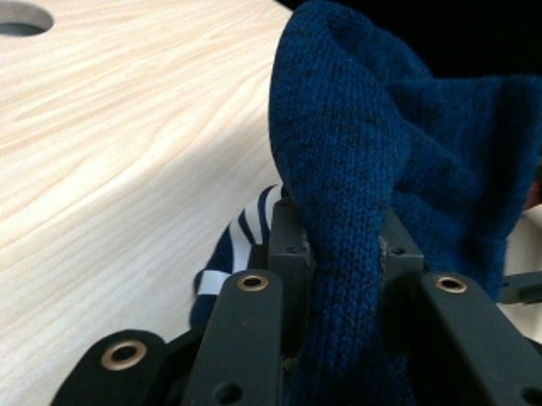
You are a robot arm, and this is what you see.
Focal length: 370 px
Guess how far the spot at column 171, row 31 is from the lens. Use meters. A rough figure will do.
~0.33 m
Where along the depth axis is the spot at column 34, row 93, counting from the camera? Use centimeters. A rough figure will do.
~24 cm
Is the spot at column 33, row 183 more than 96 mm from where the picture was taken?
yes
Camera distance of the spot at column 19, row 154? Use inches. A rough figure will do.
~8 in
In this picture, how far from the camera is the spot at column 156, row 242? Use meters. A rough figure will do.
~0.20 m
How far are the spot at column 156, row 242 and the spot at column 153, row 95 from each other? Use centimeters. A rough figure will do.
~12 cm
